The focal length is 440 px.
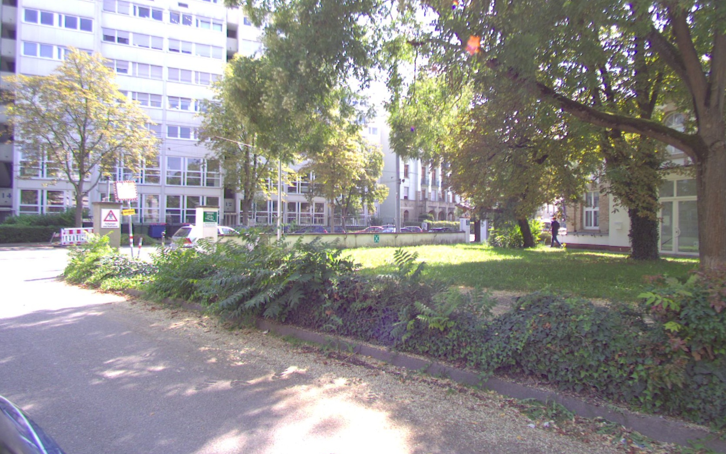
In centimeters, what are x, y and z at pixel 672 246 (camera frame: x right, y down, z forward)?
(1487, 89, 2049)

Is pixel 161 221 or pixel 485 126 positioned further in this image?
pixel 161 221

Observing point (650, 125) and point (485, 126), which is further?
point (485, 126)

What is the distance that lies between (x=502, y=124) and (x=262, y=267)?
955 centimetres

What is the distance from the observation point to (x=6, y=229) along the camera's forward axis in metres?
33.8

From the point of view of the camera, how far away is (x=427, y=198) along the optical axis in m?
72.1

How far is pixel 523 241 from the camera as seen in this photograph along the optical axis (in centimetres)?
2271

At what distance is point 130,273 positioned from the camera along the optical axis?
915 cm

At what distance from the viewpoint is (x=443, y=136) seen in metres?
14.1

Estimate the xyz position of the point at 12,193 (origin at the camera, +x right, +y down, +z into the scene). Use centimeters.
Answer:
(-2973, -277, 3803)

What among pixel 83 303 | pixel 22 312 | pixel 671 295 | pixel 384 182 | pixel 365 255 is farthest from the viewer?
pixel 384 182

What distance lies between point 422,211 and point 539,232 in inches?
1814

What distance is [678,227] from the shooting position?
18480mm

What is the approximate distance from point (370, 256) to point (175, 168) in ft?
125

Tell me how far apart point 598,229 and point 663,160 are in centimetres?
1415

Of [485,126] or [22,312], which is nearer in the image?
[22,312]

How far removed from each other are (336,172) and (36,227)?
2387 centimetres

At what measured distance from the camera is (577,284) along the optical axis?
8404 mm

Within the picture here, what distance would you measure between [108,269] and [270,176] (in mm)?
32480

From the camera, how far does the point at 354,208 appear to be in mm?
57136

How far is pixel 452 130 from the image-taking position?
51.7 ft

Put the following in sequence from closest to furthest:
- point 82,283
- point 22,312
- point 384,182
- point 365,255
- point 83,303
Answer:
point 22,312
point 83,303
point 82,283
point 365,255
point 384,182

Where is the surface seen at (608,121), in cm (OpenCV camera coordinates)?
(463, -192, 800)
